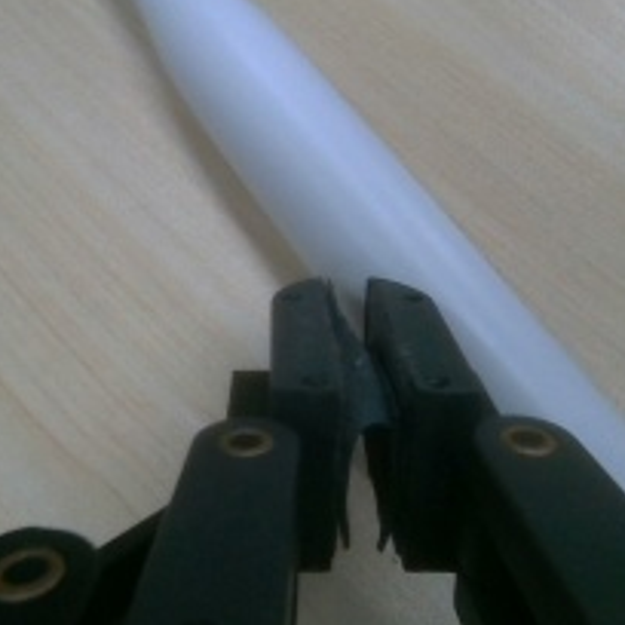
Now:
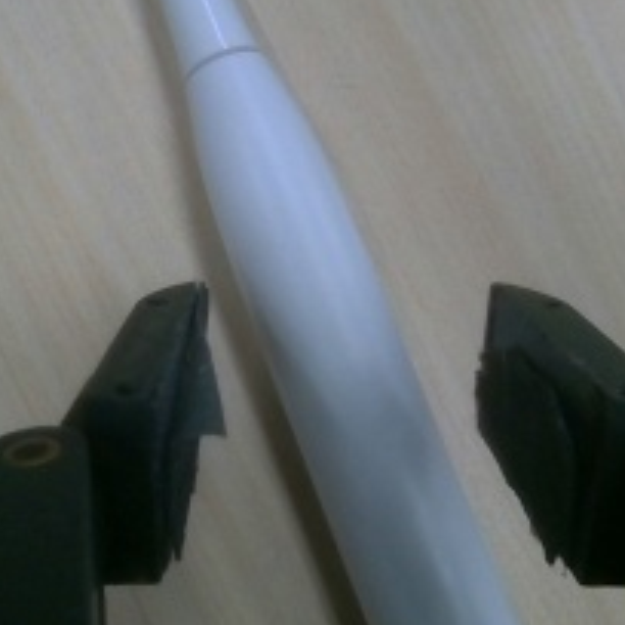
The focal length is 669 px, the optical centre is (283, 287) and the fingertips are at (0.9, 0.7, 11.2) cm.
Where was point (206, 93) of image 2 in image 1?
[154, 1]
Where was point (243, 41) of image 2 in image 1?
out of view
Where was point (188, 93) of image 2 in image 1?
[139, 8]
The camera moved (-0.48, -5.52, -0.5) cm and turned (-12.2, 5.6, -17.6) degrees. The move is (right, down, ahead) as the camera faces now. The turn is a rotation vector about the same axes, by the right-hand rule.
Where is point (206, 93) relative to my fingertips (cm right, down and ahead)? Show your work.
In image 1: (154, 1)
Lens distortion: small
Without the rotation = (154, 1) rotated by (12.2, -5.6, 17.6) degrees = (195, -236)
Disparity in y = -236 - 93 = -329 px
Pixels from centre = -236 - 287 = -523 px
Depth = (focal length * move down - pixels from centre * move ahead) / disparity = (669 * (-5.52) - (-523) * (-0.5)) / (-329) = (-3692.88 - 261.5) / (-329) = -3954.38 / (-329) = 12.0 cm
Right of the camera = (x - centre x) * depth / focal length = (206 - 283) * 12.0 / 669 = -1.4 cm
Down from the camera = (y - centre y) * depth / focal length = (93 - 287) * 12.0 / 669 = -3.5 cm
From the fingertips = (right, down, depth) - fingertips = (-1.4, -3.5, 12.0) - (0.9, 0.7, 11.2) = (-2.3, -4.2, 0.8) cm
Between the fingers? no
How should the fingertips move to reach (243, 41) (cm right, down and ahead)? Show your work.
In image 1: out of view, so can't triangulate
Depth by eye ≈ 11.9 cm
Right of the camera = (x - centre x) * depth / focal length = (243 - 283) * 11.9 / 669 = -0.7 cm
Down from the camera = (y - centre y) * depth / focal length = (41 - 287) * 11.9 / 669 = -4.4 cm
From the fingertips = (right, down, depth) - fingertips = (-0.7, -4.4, 11.9) - (0.9, 0.7, 11.2) = (-1.6, -5.1, 0.7) cm
Between the fingers? no
